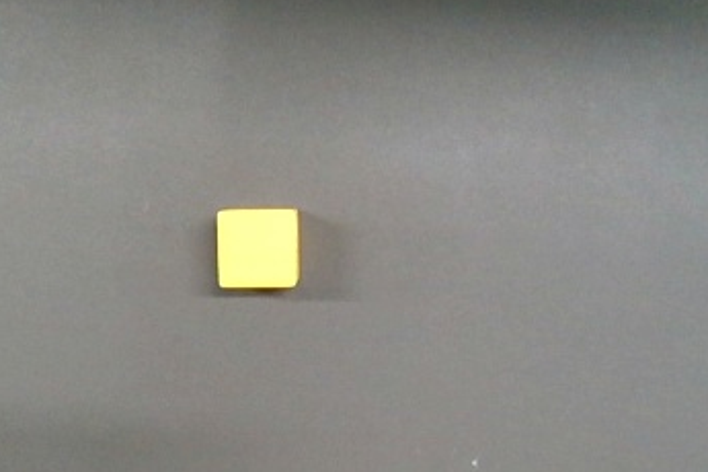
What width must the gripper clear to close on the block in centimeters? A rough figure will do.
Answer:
5
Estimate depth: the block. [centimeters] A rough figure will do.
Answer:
51
